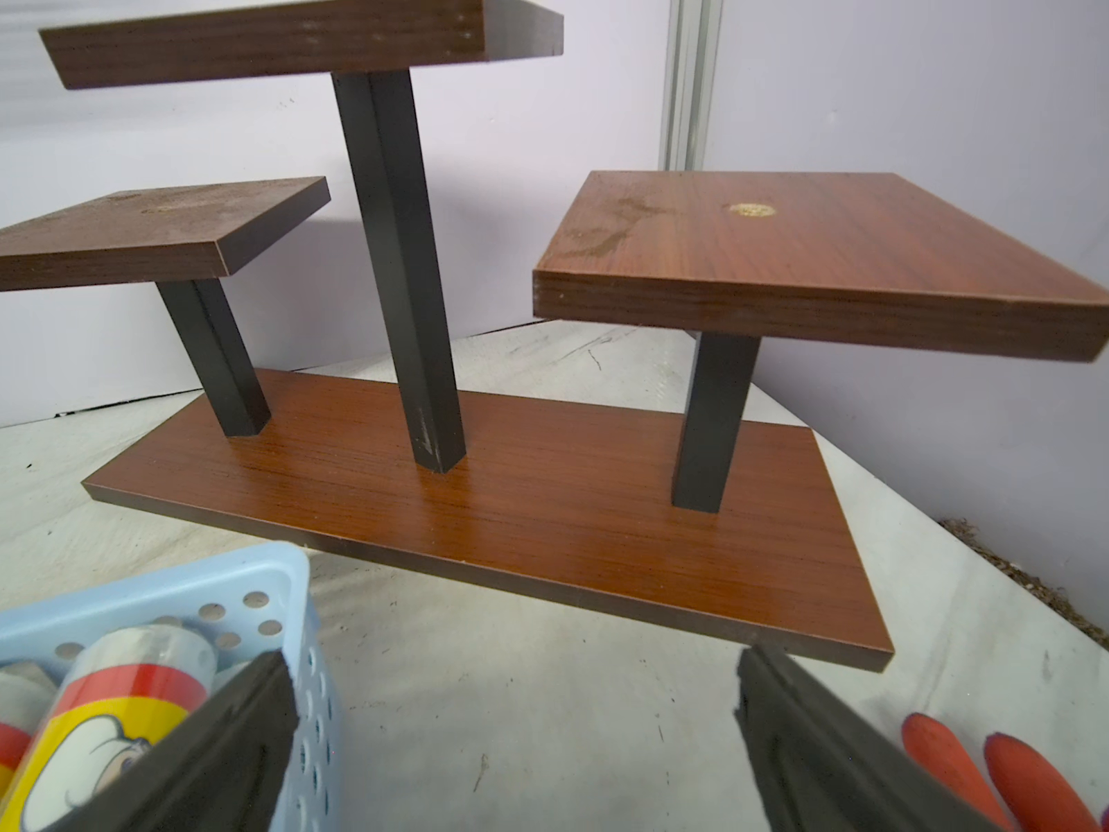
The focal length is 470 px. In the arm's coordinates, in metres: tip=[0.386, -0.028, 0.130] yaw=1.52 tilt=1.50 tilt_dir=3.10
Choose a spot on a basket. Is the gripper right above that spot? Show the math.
Basket: pixel (236, 596)
Going straight down, the gripper lands: below the picture
Offset right in the picture ~ -0.105 m
Offset up in the picture ~ 0.057 m
Picture right, in the arm's axes = (cos(yaw), sin(yaw)) = (cos(1.52), sin(1.52)) = (0.051, 0.999)
Picture up, in the arm's axes = (-sin(yaw), cos(yaw)) = (-0.999, 0.051)
Move = offset right * picture right + offset up * picture up = -0.105 * (0.051, 0.999) + 0.057 * (-0.999, 0.051) = (-0.062, -0.102) m
New position = tip + move = (0.386, -0.028) + (-0.062, -0.102) = (0.324, -0.130) m
Length of the move = sqrt((-0.062)**2 + (-0.102)**2) = 0.119 m
Lined up (within 0.02 m)? 0.119 >= 0.02, so no
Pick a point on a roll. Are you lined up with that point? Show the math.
Roll: pixel (139, 680)
Going straight down, the gripper lands: below the picture
Offset right in the picture ~ -0.115 m
Offset up in the picture ~ 0.024 m
Picture right, in the arm's axes = (cos(yaw), sin(yaw)) = (cos(1.52), sin(1.52)) = (0.051, 0.999)
Picture up, in the arm's axes = (-sin(yaw), cos(yaw)) = (-0.999, 0.051)
Move = offset right * picture right + offset up * picture up = -0.115 * (0.051, 0.999) + 0.024 * (-0.999, 0.051) = (-0.030, -0.114) m
New position = tip + move = (0.386, -0.028) + (-0.030, -0.114) = (0.356, -0.142) m
Length of the move = sqrt((-0.030)**2 + (-0.114)**2) = 0.118 m
Lined up (within 0.02 m)? 0.118 >= 0.02, so no
